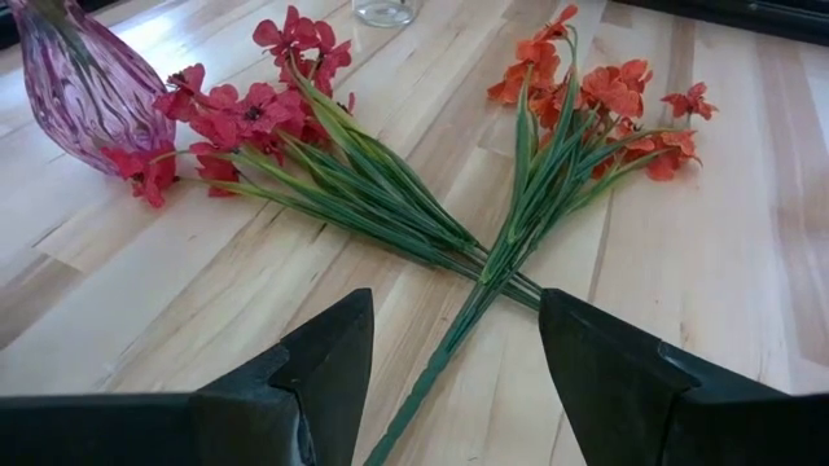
the pink vase along-axis offset from the jaw tips: 11 centimetres
the pink vase offset from gripper (L/R): 17 centimetres to the left
the pink vase up/down from approach axis (gripper frame): 6 centimetres up
